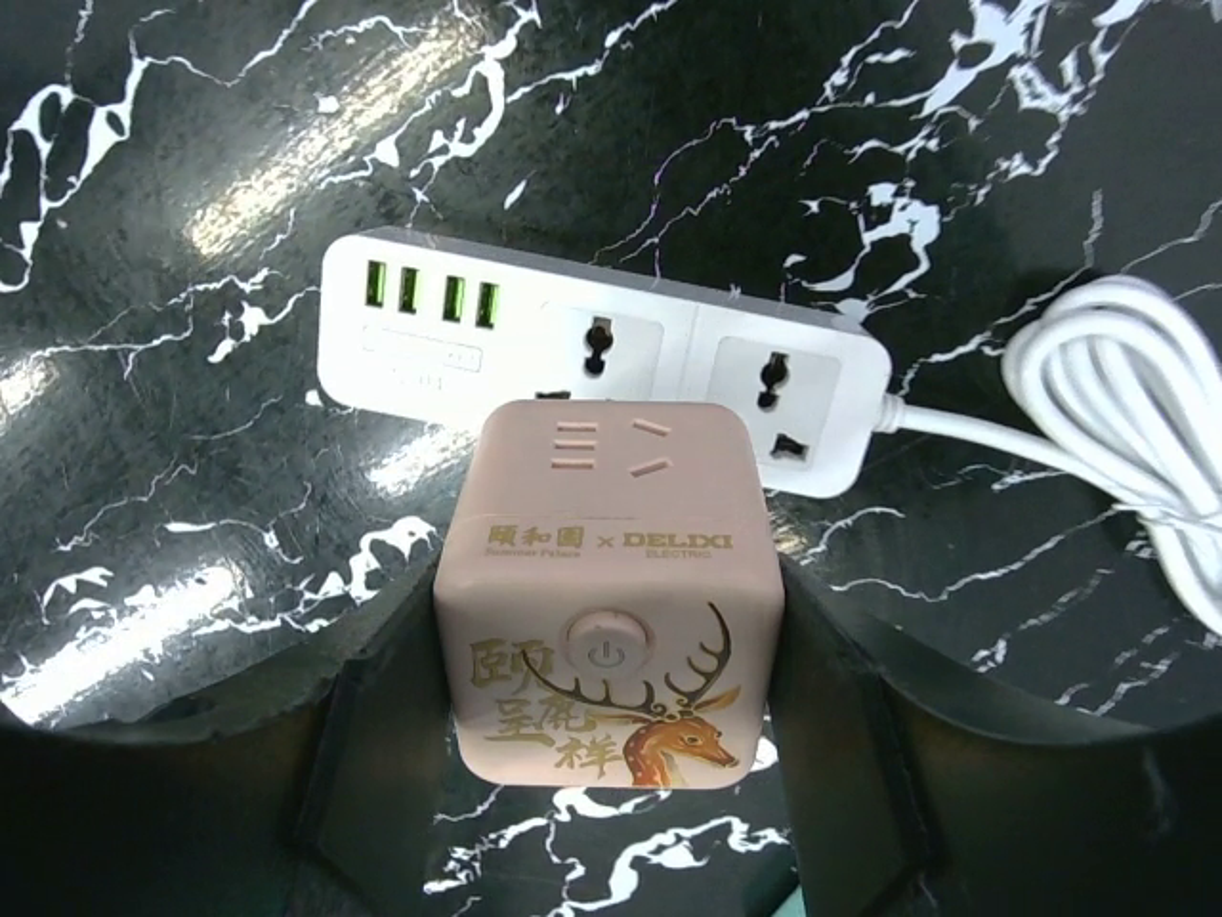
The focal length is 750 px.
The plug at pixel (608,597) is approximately 5.4 cm in width.
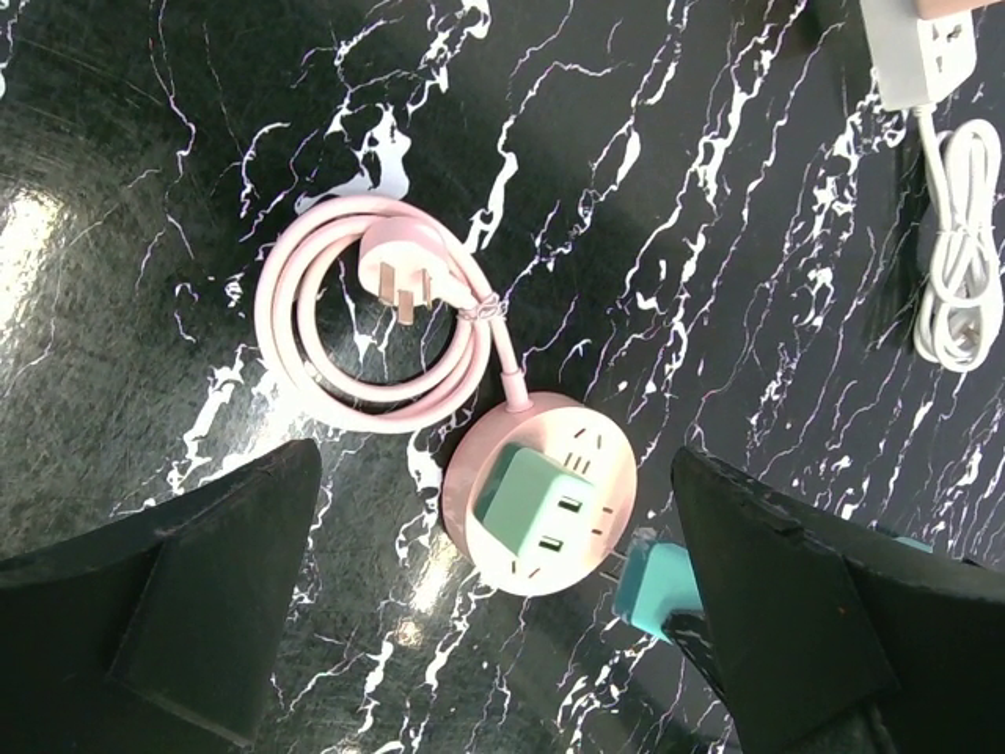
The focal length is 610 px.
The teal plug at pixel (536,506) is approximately 4.3 cm in width.
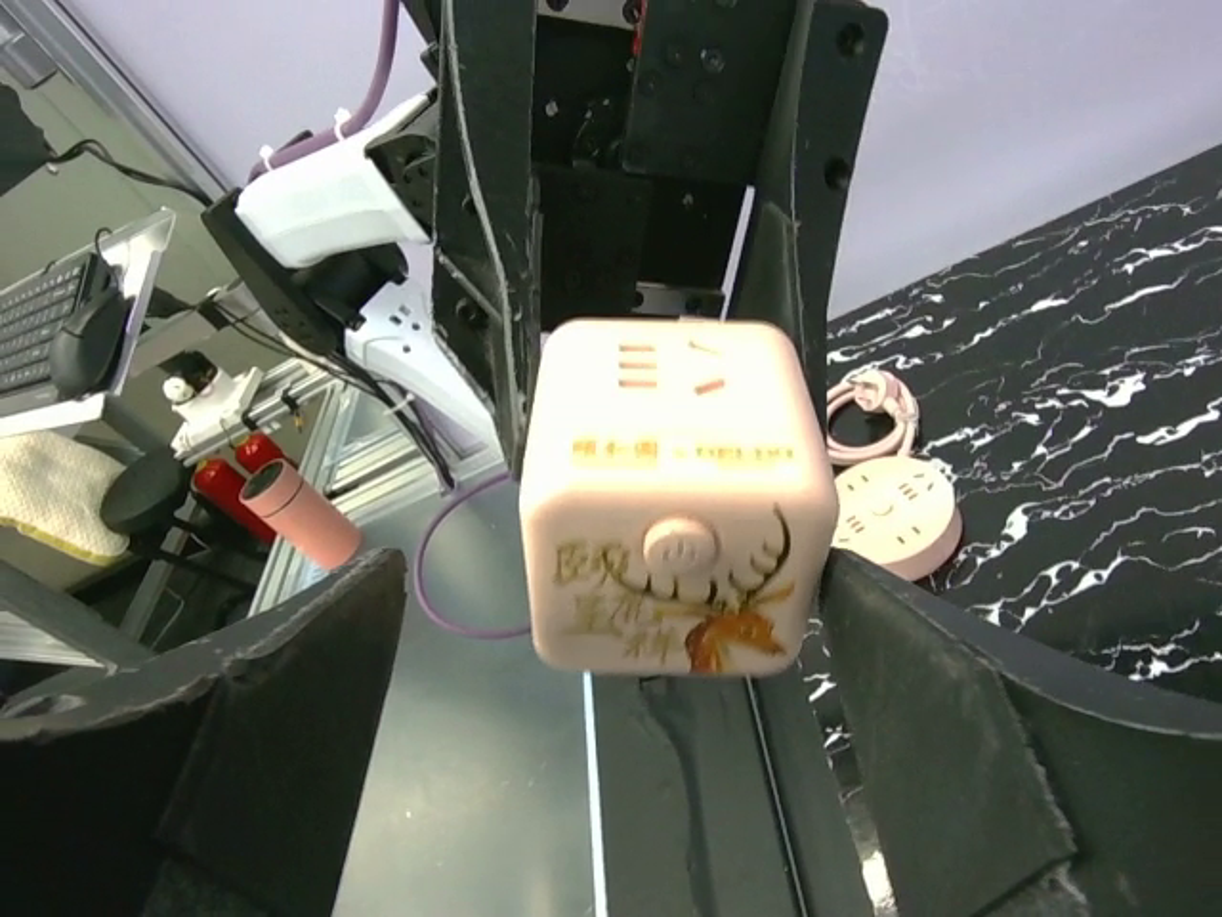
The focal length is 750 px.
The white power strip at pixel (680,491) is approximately 5.4 cm in width.
